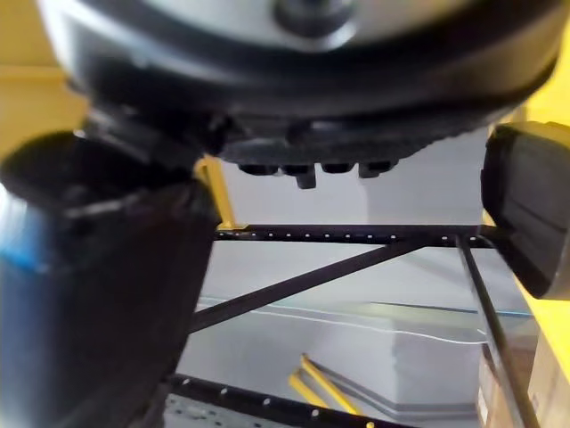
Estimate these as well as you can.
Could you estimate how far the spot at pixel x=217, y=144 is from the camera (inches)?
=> Approx. 2.5 in
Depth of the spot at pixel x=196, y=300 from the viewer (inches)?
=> Approx. 2.6 in
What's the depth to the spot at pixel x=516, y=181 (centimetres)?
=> Approx. 26.2 cm
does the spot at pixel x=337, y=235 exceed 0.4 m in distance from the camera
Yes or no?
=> Yes
